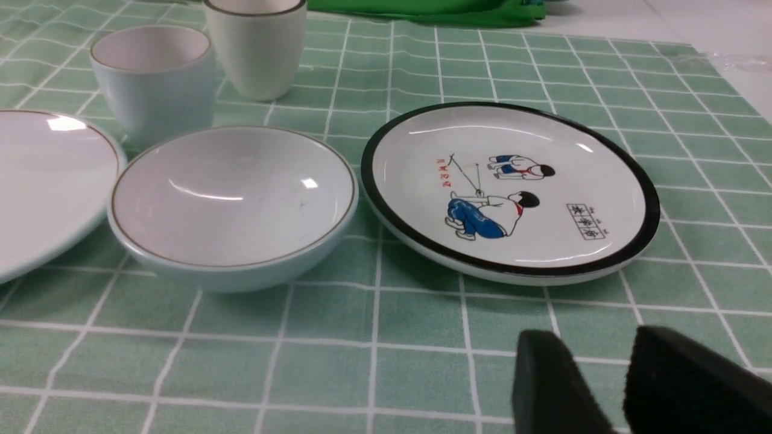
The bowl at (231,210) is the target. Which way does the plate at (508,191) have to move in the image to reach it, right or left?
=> left
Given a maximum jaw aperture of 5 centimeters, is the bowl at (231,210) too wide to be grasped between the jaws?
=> yes
